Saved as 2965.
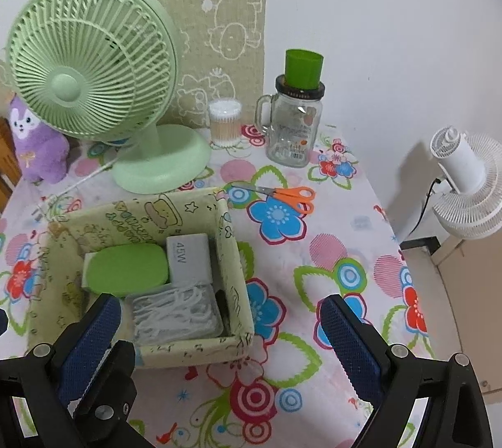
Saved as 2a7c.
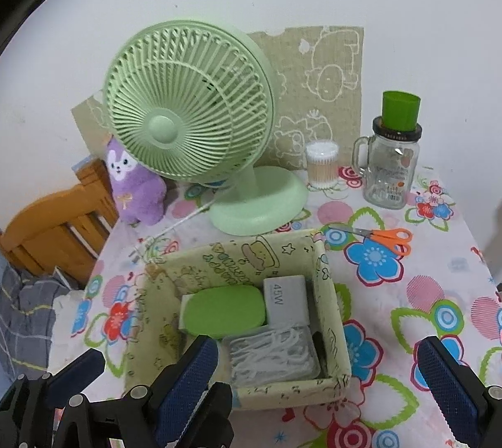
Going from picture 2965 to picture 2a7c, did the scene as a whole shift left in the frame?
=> No
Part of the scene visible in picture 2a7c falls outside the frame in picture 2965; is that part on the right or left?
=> Left
